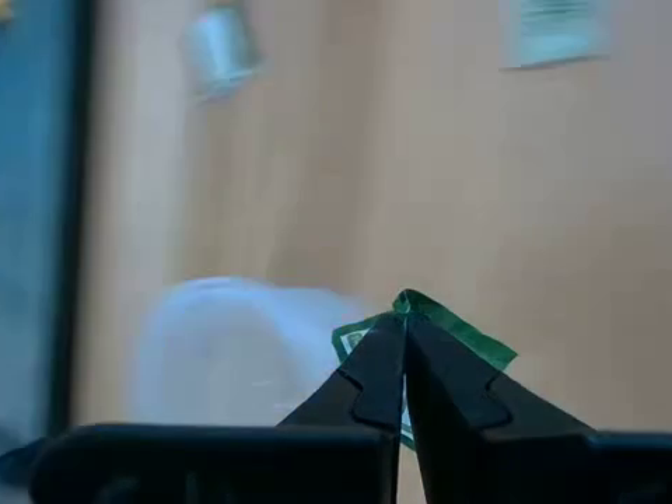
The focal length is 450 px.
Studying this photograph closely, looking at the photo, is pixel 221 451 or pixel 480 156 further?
pixel 480 156

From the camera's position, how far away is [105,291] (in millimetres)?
363

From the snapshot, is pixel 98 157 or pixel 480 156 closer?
pixel 480 156

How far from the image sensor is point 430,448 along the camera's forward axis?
0.078m

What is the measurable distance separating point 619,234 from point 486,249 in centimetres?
5.6

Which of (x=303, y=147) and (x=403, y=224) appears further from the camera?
(x=303, y=147)

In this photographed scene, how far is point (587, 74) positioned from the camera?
7.74 inches

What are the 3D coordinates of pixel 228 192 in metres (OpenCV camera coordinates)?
(-0.070, -0.039, 0.299)

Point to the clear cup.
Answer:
(223, 367)

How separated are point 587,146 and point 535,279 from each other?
0.063 meters

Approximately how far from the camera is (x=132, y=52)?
0.348m

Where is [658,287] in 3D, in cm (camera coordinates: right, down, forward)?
(13.3, 1.5, 18.2)

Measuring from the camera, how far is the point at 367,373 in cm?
7.4

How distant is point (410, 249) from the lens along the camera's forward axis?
0.775 feet

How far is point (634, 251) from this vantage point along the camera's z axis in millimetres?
187

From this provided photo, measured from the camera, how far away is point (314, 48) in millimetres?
267

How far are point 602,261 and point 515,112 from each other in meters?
0.078

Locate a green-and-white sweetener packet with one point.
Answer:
(479, 340)

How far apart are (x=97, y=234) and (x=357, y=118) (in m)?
0.242
